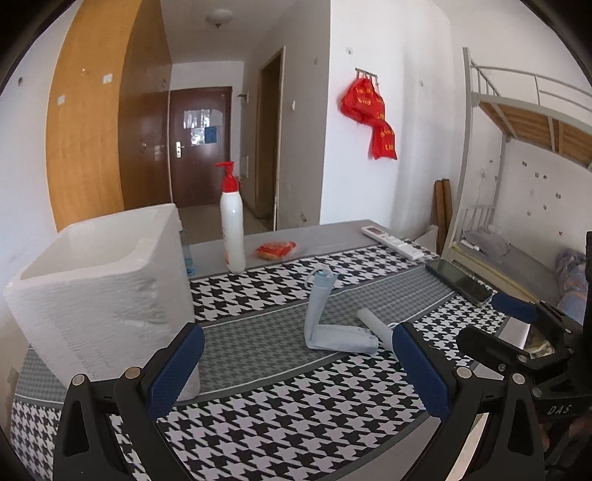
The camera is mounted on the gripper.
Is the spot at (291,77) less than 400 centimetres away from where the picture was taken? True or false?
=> True.
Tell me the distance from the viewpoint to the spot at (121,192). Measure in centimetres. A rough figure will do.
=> ~101 centimetres.
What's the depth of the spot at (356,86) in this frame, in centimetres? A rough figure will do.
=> ~114 centimetres.
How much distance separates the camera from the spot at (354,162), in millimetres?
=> ~1468 millimetres.
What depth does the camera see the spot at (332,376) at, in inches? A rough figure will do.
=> ~9 inches.
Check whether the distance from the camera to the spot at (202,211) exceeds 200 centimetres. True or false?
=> True.
